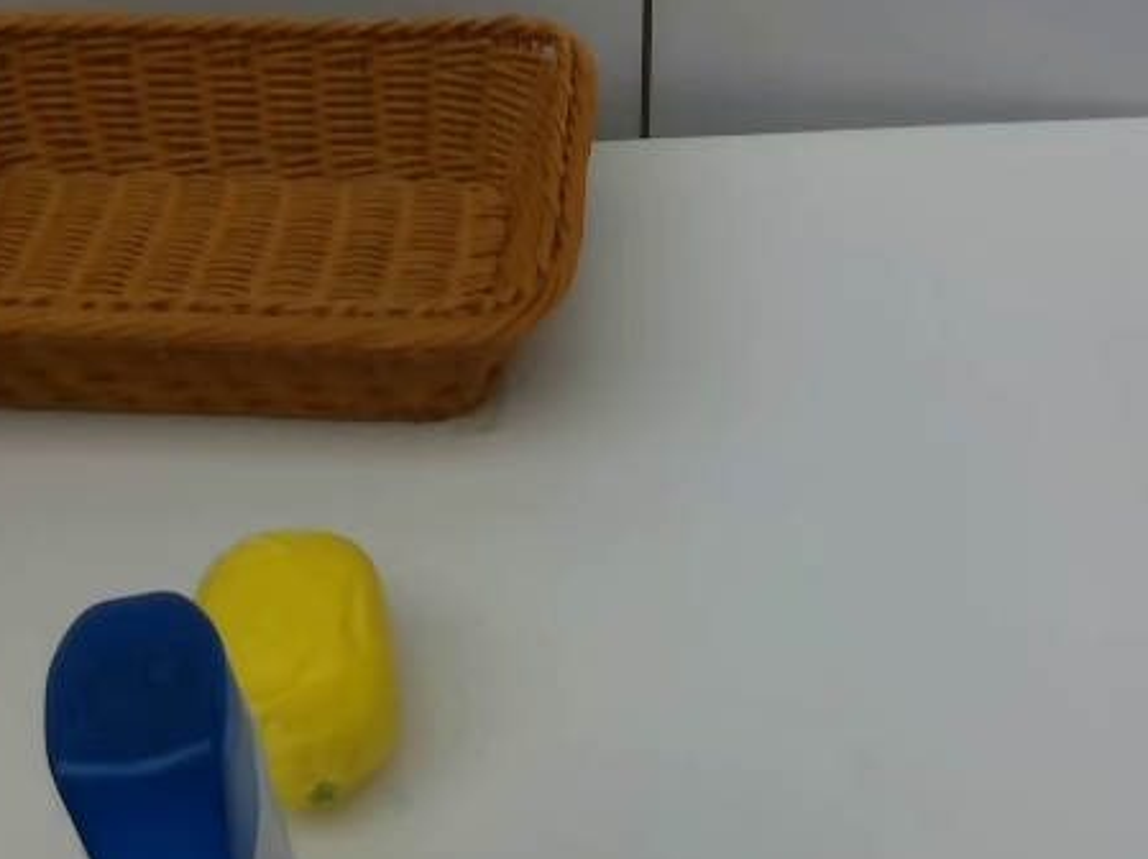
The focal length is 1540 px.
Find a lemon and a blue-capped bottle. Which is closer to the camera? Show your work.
Lemon: pixel (295, 602), depth ≈ 42.6 cm
Blue-capped bottle: pixel (152, 737), depth ≈ 24.8 cm
Depths: 24.8 < 42.6
Closer: blue-capped bottle
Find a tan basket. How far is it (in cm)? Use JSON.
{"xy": [267, 218], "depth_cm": 64.3}
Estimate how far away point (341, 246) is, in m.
0.626
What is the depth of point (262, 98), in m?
0.638
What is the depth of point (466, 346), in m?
0.497
